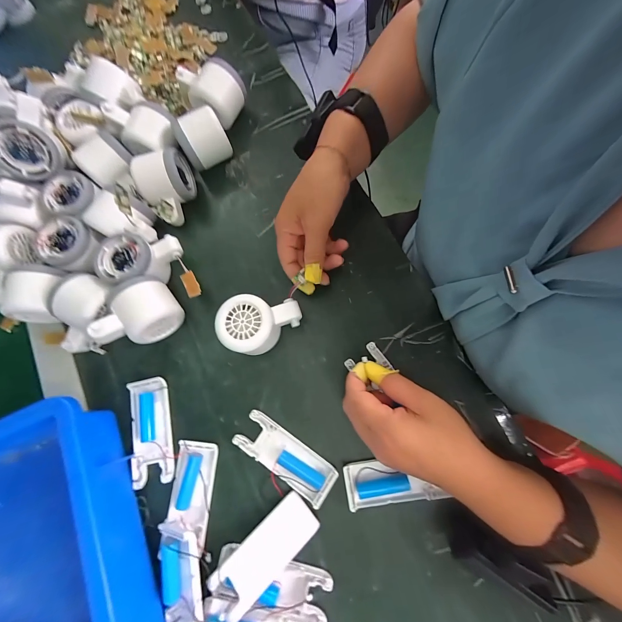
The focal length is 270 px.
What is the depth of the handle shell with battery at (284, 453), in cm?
27.7
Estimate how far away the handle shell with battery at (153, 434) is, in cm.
29.0
